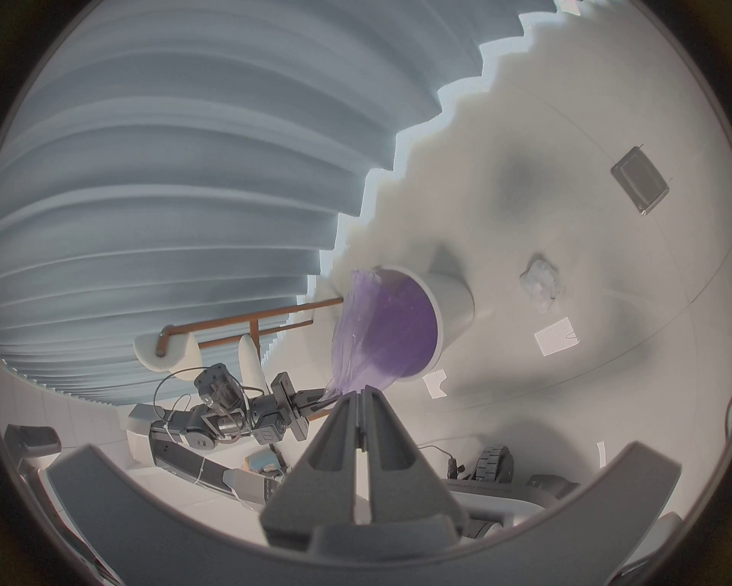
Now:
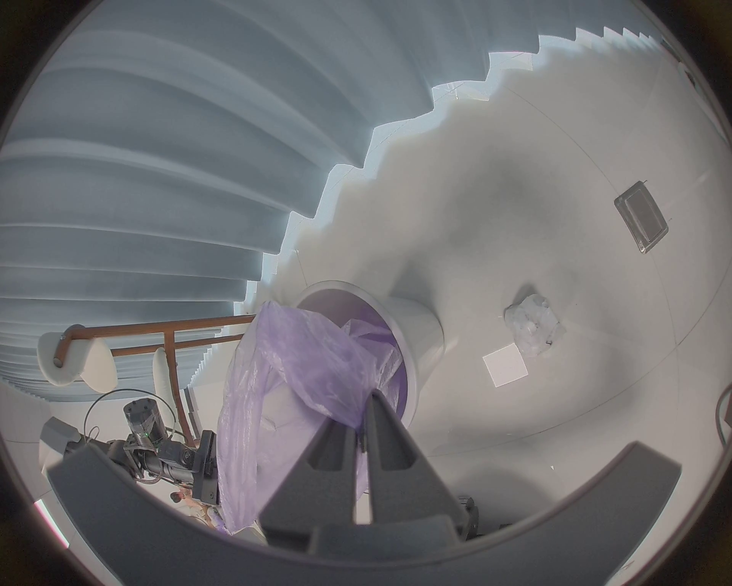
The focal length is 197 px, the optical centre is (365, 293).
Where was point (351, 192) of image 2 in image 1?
[387, 191]
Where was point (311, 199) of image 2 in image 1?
[354, 201]
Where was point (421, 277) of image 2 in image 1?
[451, 256]
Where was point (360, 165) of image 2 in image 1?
[390, 168]
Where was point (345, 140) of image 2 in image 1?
[374, 151]
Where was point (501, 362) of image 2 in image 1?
[523, 320]
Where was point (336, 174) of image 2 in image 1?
[372, 177]
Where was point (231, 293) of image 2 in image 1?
[295, 288]
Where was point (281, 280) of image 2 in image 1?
[337, 272]
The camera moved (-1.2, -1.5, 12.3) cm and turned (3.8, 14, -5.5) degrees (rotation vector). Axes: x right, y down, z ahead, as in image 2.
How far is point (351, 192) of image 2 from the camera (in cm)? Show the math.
In image 1: (387, 191)
Lens distortion: too large to triangulate
Depth ≈ 52.2 cm
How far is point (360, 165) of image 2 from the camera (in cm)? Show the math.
In image 1: (390, 168)
Lens distortion: too large to triangulate
Depth ≈ 47.3 cm
